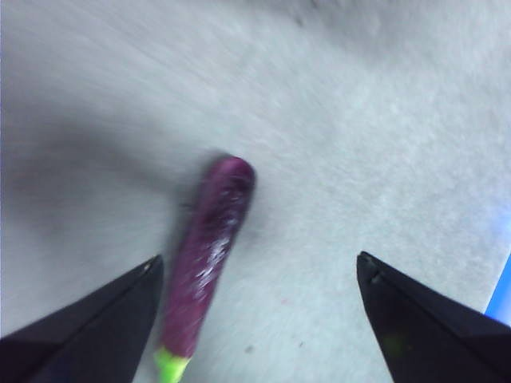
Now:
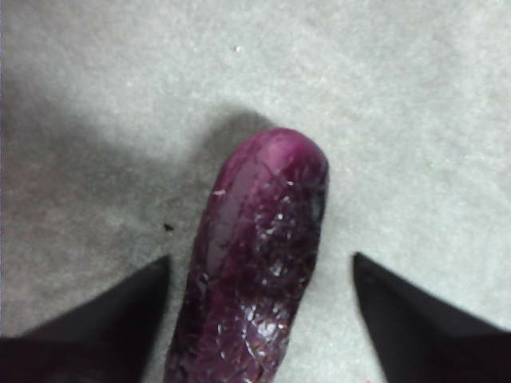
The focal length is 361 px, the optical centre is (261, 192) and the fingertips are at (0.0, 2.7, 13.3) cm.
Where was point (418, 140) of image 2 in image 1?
[314, 170]
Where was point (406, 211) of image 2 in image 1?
[307, 206]
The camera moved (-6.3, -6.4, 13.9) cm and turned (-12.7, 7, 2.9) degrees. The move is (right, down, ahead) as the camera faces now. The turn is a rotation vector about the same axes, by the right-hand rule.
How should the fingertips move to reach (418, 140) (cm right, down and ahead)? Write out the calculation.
Same point in image 1: (314, 170)
Lens distortion: small
Corrected for the turn = (314, 170) rotated by (12.7, -7, -2.9) degrees = (267, 86)
Parallax in x = 267 − 418 = -151 px
Pixels from centre = 267 − 261 = 6 px
Depth = (focal length × move right − pixels from centre × move ahead) ÷ parallax = (361 × (-6.3) − 6 × 13.9) ÷ (-151) = (-2274.3 − 83.4) ÷ (-151) = -2357.7 ÷ (-151) = 15.6 cm
Right of the camera = (x − centre x) × depth ÷ focal length = (418 − 261) × 15.6 ÷ 361 = 6.8 cm
Down from the camera = (y − centre y) × depth ÷ focal length = (140 − 192) × 15.6 ÷ 361 = -2.2 cm
Offset = (right, down, depth) − fingertips = (6.8, -2.2, 15.6) − (0.0, 2.7, 13.3) = (6.8, -4.9, 2.3) cm
Between the fingers? no
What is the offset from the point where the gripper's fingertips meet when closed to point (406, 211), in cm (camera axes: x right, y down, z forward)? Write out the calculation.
Same point in image 1: (307, 206)
Lens distortion: small
Corrected for the turn = (307, 206) rotated by (12.7, -7, -2.9) degrees = (261, 124)
Parallax in x = 261 − 406 = -145 px
Pixels from centre = 261 − 261 = 0 px
Depth = (focal length × move right − pixels from centre × move ahead) ÷ parallax = (361 × (-6.3) − 0 × 13.9) ÷ (-145) = (-2274.3 − 0) ÷ (-145) = -2274.3 ÷ (-145) = 15.7 cm
Right of the camera = (x − centre x) × depth ÷ focal length = (406 − 261) × 15.7 ÷ 361 = 6.3 cm
Down from the camera = (y − centre y) × depth ÷ focal length = (211 − 192) × 15.7 ÷ 361 = 0.8 cm
Offset = (right, down, depth) − fingertips = (6.3, 0.8, 15.7) − (0.0, 2.7, 13.3) = (6.3, -1.9, 2.4) cm
Between the fingers? no
